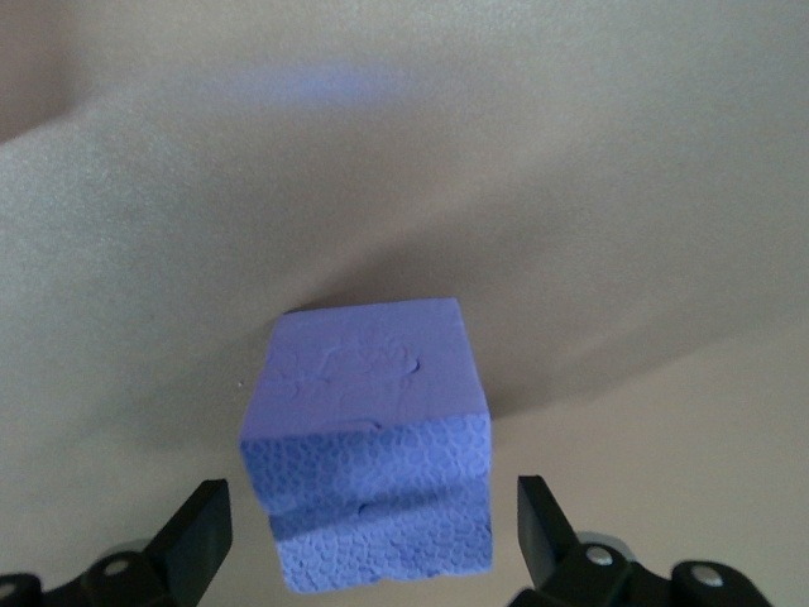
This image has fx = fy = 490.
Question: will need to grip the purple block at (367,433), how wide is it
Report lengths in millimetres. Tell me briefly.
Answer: Maybe 58 mm.

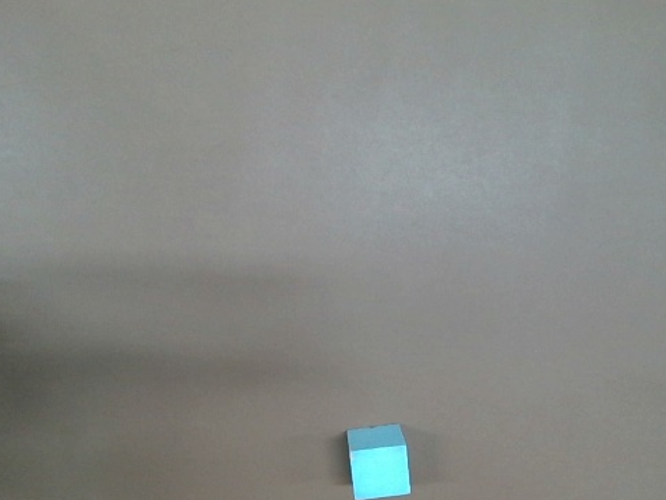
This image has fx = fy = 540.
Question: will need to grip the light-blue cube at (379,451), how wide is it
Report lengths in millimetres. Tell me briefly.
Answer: Maybe 60 mm.

